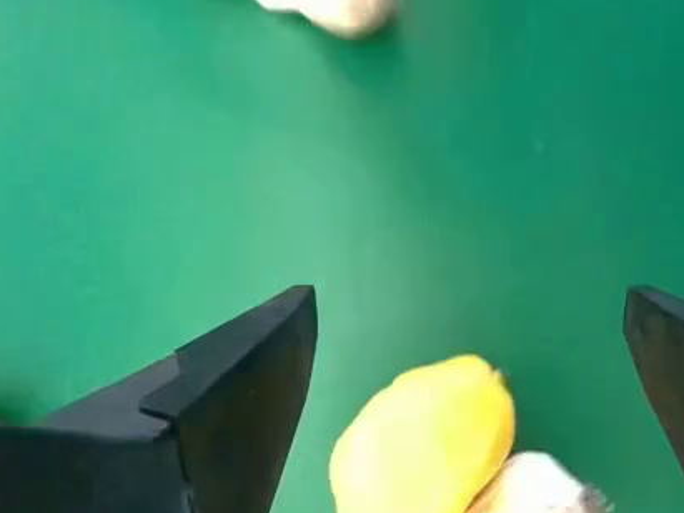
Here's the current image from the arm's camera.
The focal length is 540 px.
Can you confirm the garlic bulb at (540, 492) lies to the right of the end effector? Yes.
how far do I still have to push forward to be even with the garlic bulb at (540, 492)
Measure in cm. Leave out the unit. 3.1
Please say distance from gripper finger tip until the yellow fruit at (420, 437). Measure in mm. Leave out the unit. 71
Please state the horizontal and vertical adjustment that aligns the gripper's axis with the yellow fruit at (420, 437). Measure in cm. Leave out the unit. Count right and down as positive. [-1.1, 6.1]
